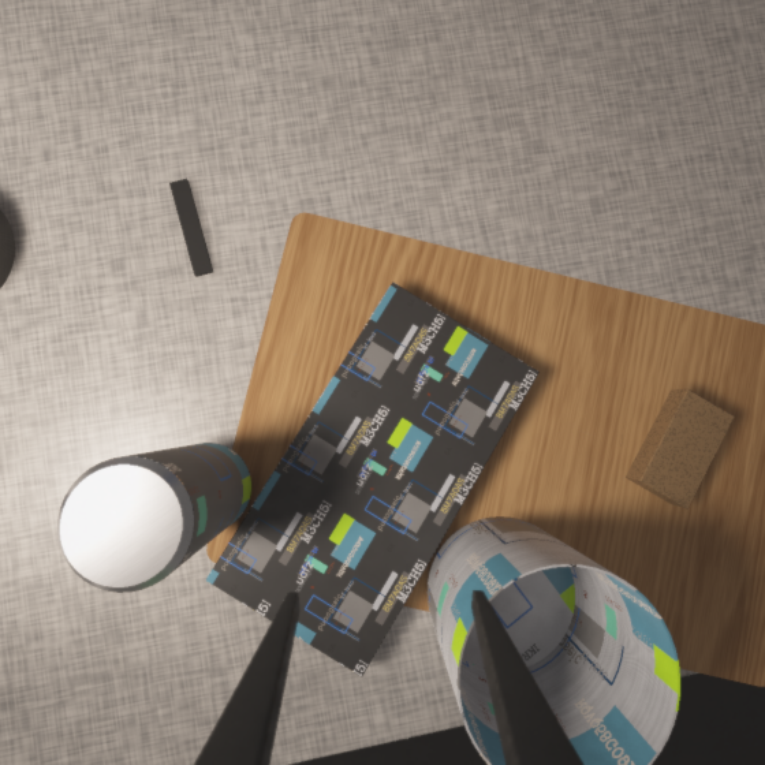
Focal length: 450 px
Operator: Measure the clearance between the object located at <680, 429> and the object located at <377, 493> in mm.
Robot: 104 mm.
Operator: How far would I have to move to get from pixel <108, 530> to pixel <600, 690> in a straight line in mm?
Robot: 299 mm.
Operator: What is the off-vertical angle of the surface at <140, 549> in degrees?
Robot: 90 degrees.
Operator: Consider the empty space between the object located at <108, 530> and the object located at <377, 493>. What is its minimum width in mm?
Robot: 5 mm.
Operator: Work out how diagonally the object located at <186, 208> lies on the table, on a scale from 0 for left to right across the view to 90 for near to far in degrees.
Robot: 74 degrees.
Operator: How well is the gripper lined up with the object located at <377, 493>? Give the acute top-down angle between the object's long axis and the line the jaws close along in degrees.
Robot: 58 degrees.
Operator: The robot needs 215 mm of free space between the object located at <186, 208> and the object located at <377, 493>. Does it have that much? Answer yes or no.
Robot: No.
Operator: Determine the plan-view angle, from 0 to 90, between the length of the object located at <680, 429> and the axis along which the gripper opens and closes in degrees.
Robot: 59 degrees.
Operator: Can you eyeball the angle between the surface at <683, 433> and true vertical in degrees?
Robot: 90 degrees.
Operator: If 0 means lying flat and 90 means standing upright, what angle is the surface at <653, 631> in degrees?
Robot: 90 degrees.
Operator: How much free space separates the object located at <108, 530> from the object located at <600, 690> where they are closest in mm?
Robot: 145 mm.
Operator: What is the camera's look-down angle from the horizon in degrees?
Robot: 85 degrees.
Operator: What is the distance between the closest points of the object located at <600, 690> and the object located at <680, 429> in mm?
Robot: 75 mm.
